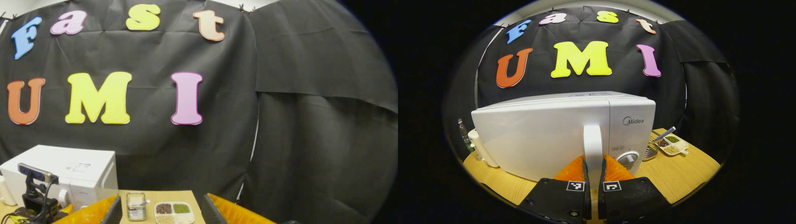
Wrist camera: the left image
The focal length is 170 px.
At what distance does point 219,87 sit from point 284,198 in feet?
2.541

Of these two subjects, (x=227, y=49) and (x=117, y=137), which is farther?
(x=227, y=49)

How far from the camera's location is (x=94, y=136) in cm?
70.1

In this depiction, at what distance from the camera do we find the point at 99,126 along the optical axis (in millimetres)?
712

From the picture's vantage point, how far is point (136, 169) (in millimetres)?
773

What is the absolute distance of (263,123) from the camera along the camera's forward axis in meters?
0.914

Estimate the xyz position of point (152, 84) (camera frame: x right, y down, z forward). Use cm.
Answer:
(-23.3, -16.4, 80.3)

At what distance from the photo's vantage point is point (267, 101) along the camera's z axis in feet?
2.965

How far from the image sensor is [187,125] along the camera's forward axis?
2.784 ft

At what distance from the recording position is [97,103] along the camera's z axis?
71.2 centimetres

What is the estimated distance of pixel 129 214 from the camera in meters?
0.432

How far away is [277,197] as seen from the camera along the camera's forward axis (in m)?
0.690

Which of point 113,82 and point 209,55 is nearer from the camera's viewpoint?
point 113,82

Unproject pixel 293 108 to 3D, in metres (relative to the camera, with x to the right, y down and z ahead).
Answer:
(0.500, -0.043, 0.735)

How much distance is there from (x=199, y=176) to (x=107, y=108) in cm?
67.7

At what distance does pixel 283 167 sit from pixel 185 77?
74.2cm

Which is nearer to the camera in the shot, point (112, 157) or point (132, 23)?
point (112, 157)

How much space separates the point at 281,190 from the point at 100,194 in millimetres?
844

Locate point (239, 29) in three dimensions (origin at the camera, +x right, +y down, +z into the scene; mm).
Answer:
(311, -638, 941)

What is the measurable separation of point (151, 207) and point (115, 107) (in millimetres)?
581

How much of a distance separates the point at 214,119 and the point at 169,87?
0.308 m
